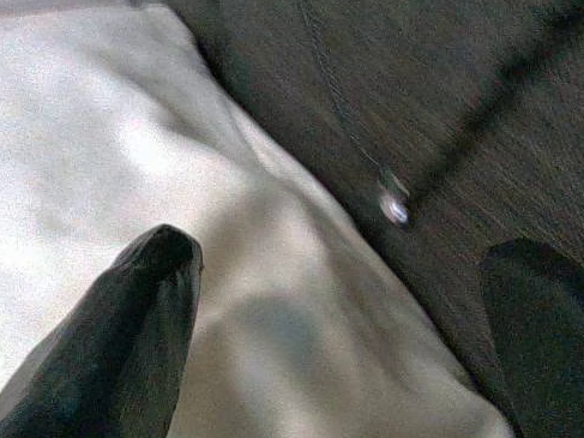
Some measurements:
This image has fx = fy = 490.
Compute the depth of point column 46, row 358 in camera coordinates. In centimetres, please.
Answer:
About 6.2cm.
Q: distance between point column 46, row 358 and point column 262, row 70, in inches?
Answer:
About 9.1in.
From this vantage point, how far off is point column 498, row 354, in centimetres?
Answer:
About 9.5cm.
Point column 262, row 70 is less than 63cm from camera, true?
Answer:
Yes.
